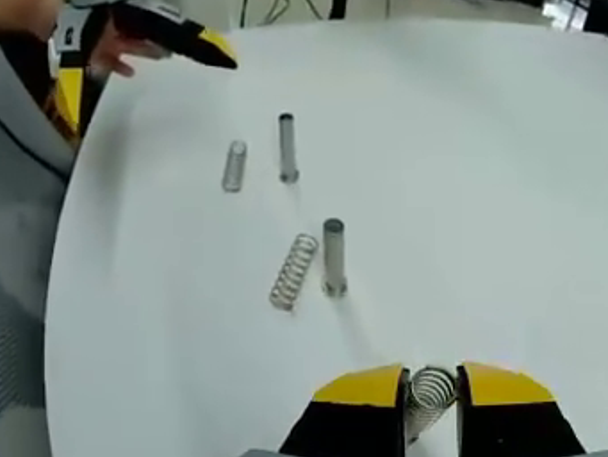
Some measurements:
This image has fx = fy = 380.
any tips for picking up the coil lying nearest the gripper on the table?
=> Grip it gently across its sides so the coils don't get bent or spring out of the jaws.
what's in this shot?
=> A black and yellow gripper holds a coil spring over a white table with more springs and metal pins on it, and another similar gripper is at the upper left.
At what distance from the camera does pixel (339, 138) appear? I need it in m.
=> Approx. 0.351 meters
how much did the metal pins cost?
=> Can't tell from the photo.
